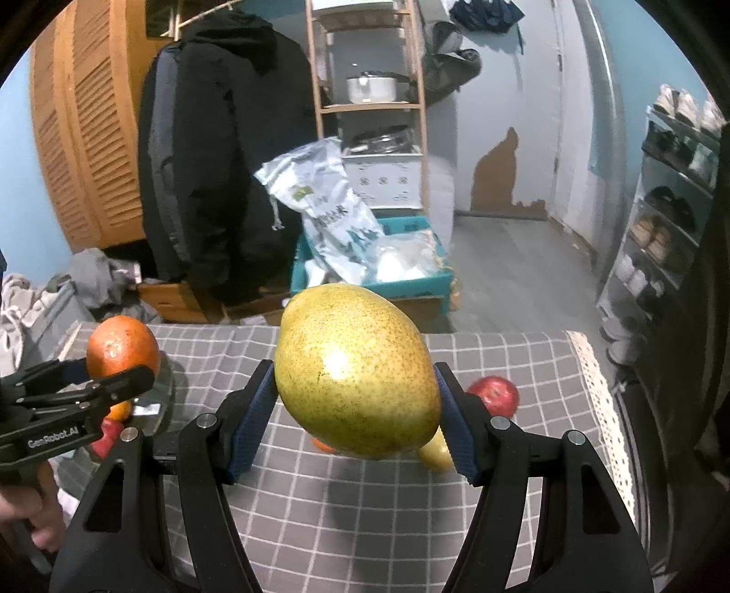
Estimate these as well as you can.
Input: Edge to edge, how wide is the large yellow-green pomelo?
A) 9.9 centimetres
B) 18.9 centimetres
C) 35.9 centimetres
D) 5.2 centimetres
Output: D
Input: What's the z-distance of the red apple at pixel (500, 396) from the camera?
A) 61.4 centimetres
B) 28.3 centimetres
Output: B
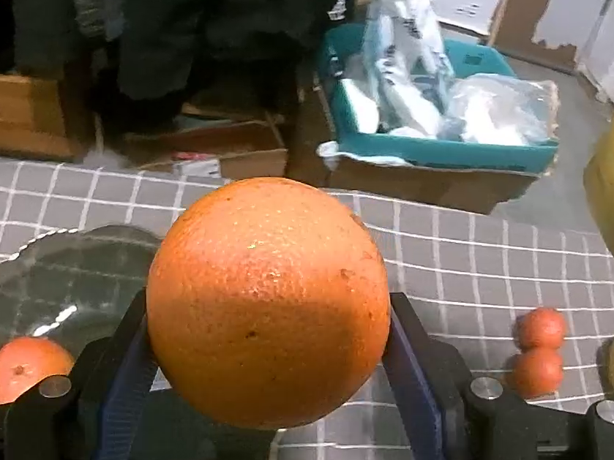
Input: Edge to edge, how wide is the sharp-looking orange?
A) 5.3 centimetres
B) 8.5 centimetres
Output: A
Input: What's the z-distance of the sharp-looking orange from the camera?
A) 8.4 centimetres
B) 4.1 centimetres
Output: A
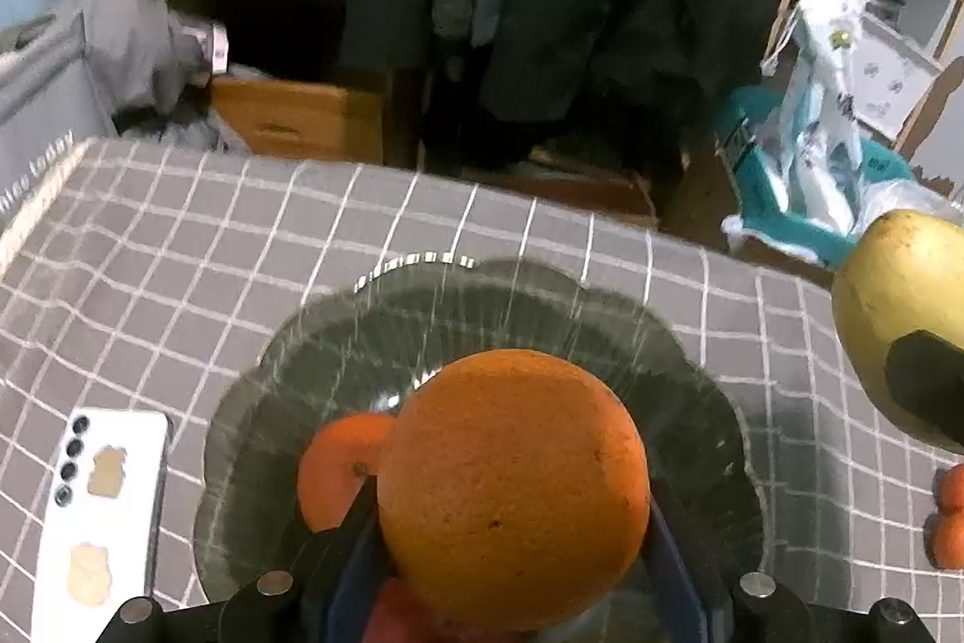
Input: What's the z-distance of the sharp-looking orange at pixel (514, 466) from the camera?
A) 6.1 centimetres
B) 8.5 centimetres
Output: B
